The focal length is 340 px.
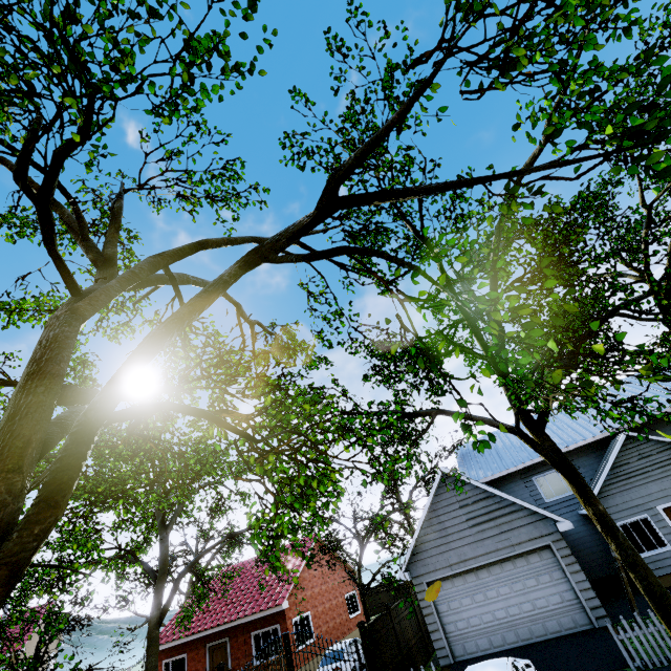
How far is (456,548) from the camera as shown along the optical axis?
44.6ft

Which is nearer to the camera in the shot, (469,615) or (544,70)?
(544,70)

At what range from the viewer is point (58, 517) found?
3.18 meters

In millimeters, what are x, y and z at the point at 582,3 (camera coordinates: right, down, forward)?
(2952, -3968, 4012)

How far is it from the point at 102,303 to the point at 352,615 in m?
28.9

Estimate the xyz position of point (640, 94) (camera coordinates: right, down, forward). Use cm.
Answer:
(926, -731, 1020)

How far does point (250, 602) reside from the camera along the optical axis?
20.3 meters

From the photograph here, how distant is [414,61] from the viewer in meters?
3.66

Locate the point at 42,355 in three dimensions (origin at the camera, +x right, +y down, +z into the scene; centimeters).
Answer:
(-346, 24, 396)

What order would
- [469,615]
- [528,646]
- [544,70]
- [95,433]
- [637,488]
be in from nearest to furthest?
[95,433] → [544,70] → [528,646] → [469,615] → [637,488]

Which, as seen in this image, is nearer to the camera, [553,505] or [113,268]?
[113,268]

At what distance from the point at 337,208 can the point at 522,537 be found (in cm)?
1477

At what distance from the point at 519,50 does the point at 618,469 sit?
19656mm

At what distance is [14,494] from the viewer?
3191 mm

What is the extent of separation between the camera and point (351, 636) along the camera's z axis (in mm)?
23125

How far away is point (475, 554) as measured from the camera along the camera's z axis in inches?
521

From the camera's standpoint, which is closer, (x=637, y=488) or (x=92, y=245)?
(x=92, y=245)

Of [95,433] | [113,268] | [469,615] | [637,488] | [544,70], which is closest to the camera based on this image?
[95,433]

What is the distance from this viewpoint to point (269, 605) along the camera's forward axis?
62.0 ft

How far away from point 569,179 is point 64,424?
22.1 ft

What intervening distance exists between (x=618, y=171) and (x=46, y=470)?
11.6 meters

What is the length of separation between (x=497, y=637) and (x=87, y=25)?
18674 millimetres

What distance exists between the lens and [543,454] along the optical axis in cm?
956
